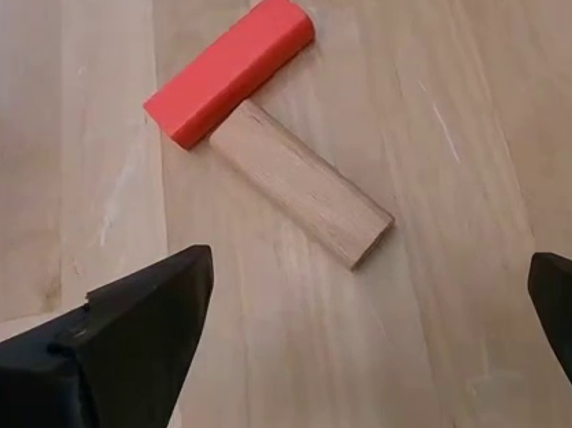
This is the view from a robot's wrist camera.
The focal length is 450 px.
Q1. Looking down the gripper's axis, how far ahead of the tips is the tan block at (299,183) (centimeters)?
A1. 6.9 cm

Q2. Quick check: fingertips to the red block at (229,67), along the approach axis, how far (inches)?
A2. 3.8 in

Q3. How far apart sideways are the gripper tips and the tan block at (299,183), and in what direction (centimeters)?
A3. 2.7 cm to the left

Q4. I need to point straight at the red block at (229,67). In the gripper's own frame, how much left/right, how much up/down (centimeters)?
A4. 5.8 cm to the left and 4.2 cm up

